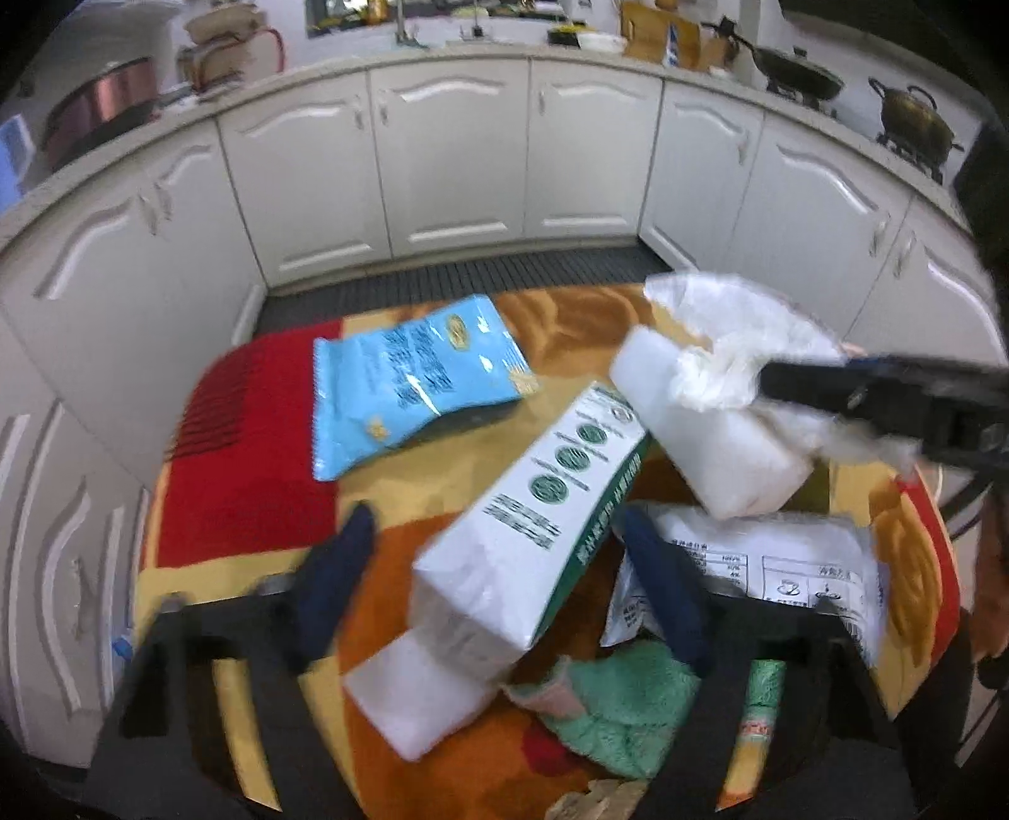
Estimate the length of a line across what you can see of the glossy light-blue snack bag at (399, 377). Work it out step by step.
Real size: about 11.7 cm
Endpoints: (313, 415), (507, 330)
Size in the image = sqrt((507 - 313)^2 + (415 - 330)^2) = 212 px
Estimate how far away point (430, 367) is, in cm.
18.5
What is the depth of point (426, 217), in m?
1.111
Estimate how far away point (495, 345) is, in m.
0.210
